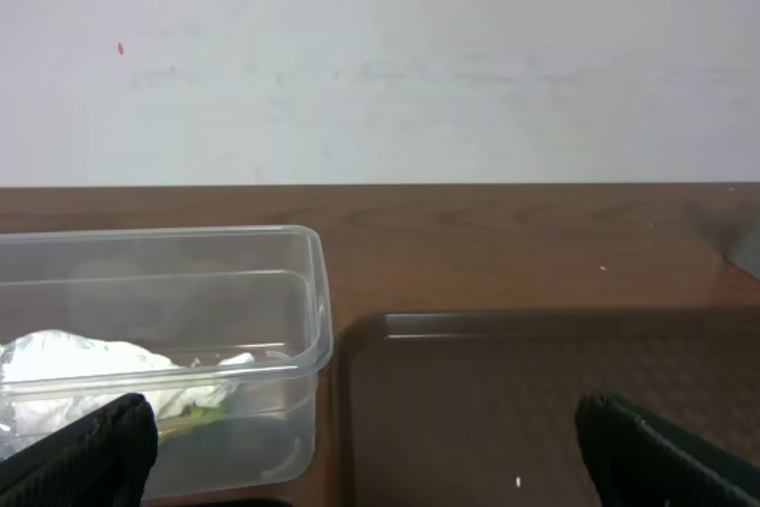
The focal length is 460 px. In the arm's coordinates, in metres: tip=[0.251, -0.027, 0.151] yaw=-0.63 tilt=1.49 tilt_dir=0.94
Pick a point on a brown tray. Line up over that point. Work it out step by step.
Brown tray: at (462, 386)
Where the gripper would land: below the picture
Offset right in the picture ≈ 0.078 m
Offset up in the picture ≈ 0.162 m
Picture right, in the arm's axes = (cos(yaw), sin(yaw)) = (cos(-0.63), sin(-0.63)) = (0.808, -0.589)
Picture up, in the arm's axes = (-sin(yaw), cos(yaw)) = (0.589, 0.808)
Move = offset right * picture right + offset up * picture up = 0.078 * (0.808, -0.589) + 0.162 * (0.589, 0.808) = (0.158, 0.085) m
Target = tip + move = (0.251, -0.027) + (0.158, 0.085) = (0.409, 0.058) m
Distance to move = sqrt(0.158^2 + 0.085^2) = 0.179 m
Lined up before moving (within 0.02 m)? 0.179 >= 0.02, so no
